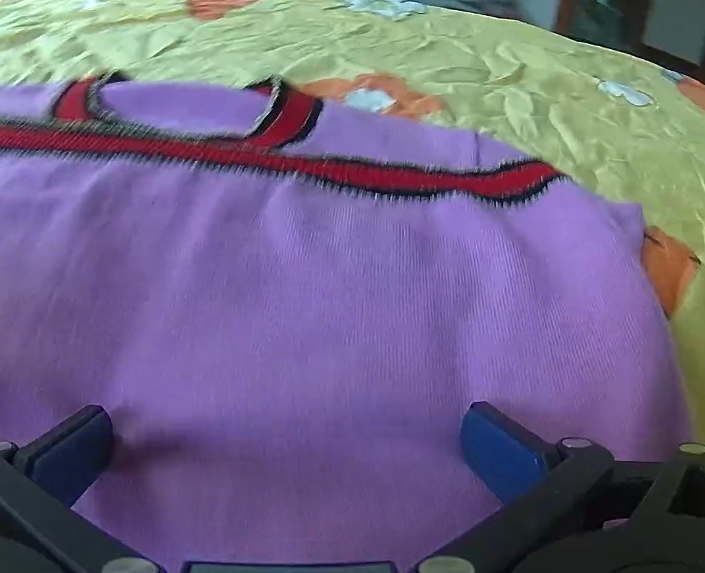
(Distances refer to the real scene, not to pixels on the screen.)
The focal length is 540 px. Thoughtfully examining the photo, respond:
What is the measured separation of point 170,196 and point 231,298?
6.9 centimetres

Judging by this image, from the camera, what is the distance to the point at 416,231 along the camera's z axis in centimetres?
21.6

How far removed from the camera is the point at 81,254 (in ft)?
0.593

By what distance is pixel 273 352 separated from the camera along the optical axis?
0.159m

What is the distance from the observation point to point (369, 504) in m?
0.130

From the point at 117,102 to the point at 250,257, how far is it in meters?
0.168

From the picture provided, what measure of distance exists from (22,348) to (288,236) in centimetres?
10.5

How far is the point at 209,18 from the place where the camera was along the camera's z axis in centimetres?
47.5

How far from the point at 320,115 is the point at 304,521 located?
224 millimetres

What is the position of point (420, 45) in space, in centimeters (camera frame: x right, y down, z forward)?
(6.5, -21.5, 44.9)

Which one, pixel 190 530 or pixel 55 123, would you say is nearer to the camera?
pixel 190 530

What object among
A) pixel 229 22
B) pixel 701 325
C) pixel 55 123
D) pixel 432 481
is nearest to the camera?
pixel 432 481

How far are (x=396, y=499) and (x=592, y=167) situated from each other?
0.244 metres

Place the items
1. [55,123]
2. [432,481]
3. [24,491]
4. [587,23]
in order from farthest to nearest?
1. [587,23]
2. [55,123]
3. [432,481]
4. [24,491]

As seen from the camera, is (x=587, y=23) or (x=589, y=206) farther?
(x=587, y=23)

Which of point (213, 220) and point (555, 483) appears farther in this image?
point (213, 220)

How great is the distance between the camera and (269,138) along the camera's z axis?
0.272 m

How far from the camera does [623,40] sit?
10.778ft

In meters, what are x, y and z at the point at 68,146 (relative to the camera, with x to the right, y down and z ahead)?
(-0.143, -0.072, 0.240)

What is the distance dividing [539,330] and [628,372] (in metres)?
0.036

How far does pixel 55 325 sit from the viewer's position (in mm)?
154

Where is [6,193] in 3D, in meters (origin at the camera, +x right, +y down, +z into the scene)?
(-0.155, -0.043, 0.206)

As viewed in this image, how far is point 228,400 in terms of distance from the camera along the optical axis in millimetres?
145
